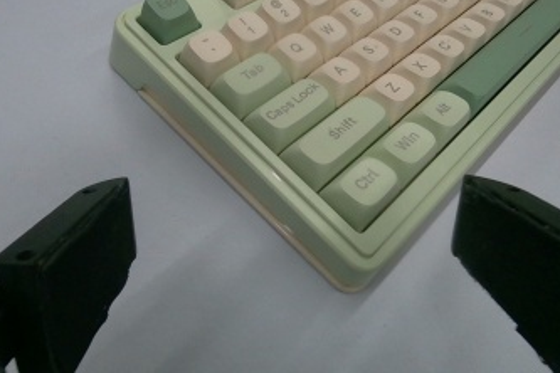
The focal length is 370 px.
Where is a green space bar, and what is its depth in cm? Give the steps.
Pixel: (503, 56)
Edge pixels: (503, 30), (530, 57)
Span in the image = √((530 - 503)² + (57 - 30)²) = 38 px
Actual span ≈ 1.7 cm
Distance = focal length · actual span / span in the image = 370 · 1.7 / 38 = 16.6 cm
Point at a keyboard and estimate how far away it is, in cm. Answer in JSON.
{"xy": [343, 81], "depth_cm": 13.8}
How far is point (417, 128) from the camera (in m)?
0.131
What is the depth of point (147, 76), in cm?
15.0
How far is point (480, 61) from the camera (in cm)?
15.2
